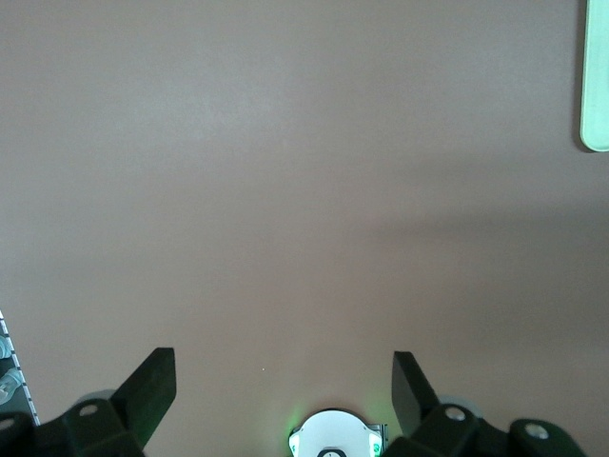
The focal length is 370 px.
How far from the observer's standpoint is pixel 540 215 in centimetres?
60.1

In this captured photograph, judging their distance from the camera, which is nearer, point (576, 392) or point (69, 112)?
point (69, 112)

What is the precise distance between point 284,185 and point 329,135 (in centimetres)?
11.1

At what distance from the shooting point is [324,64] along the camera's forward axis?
1.861ft

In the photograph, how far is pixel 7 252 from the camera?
27.38 inches

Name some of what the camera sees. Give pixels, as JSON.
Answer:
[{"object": "tray", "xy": [597, 86]}]

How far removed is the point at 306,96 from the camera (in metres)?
0.58

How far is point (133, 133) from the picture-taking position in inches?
24.35

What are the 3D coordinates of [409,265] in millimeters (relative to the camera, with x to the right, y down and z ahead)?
(177, 56, 640)

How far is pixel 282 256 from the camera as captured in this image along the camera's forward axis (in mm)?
654

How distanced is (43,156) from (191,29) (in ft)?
1.13

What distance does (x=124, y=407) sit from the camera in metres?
0.11

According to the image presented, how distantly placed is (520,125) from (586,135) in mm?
99

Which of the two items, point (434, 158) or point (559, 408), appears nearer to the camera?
point (434, 158)

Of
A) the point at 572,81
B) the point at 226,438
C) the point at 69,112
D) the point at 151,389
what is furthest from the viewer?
the point at 226,438

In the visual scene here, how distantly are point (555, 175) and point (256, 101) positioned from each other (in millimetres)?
492

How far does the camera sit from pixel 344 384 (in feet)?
2.33

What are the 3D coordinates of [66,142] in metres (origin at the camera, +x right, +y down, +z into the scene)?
(-0.417, -0.156, 0.631)
